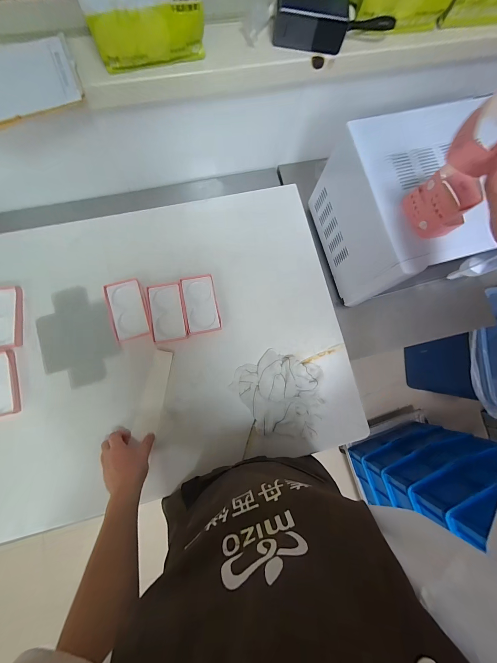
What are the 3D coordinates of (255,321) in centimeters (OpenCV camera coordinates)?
(1.8, -2.6, 67.7)

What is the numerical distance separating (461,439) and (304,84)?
3.937ft

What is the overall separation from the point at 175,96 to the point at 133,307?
1.555 ft

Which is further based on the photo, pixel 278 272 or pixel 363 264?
pixel 278 272

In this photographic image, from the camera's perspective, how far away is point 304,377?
630 mm

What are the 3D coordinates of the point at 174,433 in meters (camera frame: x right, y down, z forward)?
(-0.173, 0.238, 0.604)

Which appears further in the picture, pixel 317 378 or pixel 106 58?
pixel 317 378

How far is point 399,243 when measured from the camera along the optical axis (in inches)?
18.36

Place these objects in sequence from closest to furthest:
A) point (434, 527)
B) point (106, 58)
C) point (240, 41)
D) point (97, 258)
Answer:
point (434, 527), point (106, 58), point (240, 41), point (97, 258)

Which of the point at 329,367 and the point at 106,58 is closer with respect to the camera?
the point at 106,58

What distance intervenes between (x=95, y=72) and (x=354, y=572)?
777mm

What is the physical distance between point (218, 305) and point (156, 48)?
46.8cm

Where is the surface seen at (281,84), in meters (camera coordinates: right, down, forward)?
(0.072, -0.544, 0.572)

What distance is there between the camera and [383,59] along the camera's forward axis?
0.543 meters

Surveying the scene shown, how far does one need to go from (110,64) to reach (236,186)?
0.376m

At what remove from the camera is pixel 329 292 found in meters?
0.703

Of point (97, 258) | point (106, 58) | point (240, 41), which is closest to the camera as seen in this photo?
point (106, 58)

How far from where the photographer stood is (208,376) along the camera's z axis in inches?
24.85

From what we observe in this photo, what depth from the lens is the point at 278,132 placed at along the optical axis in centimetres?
68.4

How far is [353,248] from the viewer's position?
0.589 m

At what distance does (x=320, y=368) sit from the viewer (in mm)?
663

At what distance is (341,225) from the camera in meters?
0.607

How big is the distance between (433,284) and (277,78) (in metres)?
0.656
